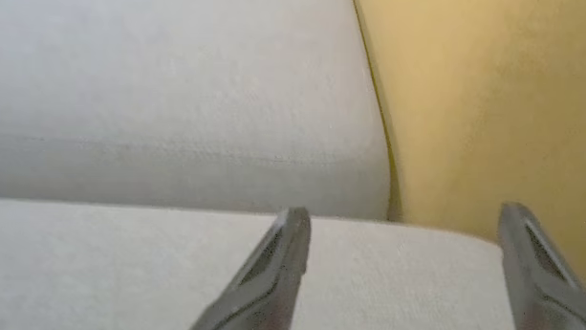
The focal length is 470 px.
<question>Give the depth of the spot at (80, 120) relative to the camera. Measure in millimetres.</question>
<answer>490</answer>
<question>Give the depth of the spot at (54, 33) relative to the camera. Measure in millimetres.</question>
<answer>566</answer>
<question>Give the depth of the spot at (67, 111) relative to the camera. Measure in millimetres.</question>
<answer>494</answer>
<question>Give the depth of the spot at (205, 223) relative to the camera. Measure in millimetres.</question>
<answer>377</answer>
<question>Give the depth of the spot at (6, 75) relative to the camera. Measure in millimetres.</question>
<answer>513</answer>
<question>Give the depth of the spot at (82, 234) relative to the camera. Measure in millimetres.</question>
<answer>349</answer>
